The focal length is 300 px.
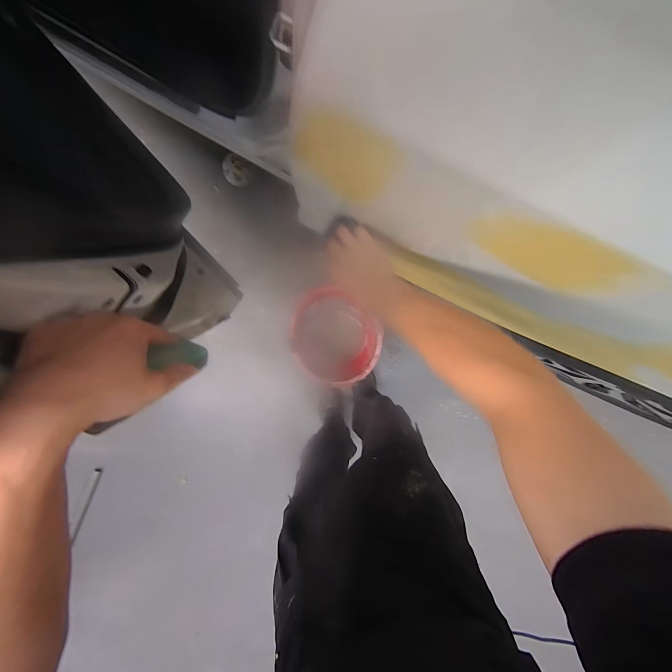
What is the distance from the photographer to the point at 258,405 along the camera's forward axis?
204.3 cm

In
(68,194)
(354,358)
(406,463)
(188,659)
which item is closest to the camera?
(68,194)

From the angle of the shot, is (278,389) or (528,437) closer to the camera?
(528,437)

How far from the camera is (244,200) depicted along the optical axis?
1.21 meters

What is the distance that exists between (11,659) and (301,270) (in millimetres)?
1315

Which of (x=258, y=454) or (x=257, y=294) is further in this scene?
(x=258, y=454)

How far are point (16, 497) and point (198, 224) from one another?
1184 millimetres

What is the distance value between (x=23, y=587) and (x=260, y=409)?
1.90 metres

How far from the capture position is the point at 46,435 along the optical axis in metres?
0.20

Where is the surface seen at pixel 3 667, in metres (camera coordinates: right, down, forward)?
(-0.214, 0.213, 0.196)

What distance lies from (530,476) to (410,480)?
15.74 inches

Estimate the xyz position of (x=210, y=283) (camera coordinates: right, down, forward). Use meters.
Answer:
(-0.332, -0.139, 0.800)

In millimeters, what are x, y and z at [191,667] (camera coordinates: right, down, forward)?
(-799, 1834, 1684)

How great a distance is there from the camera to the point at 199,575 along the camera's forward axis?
1817 millimetres

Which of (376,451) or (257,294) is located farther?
(257,294)

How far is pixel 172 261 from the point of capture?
1.610ft

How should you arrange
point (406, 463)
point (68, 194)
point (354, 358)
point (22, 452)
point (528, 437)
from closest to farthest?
point (22, 452), point (528, 437), point (68, 194), point (406, 463), point (354, 358)

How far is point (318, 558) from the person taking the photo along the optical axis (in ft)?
1.67

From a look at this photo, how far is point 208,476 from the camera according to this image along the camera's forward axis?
1.94 m

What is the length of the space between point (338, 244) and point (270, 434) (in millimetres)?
1827

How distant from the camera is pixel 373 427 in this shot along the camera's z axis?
0.79m

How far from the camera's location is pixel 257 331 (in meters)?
1.94

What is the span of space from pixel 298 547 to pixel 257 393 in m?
1.58
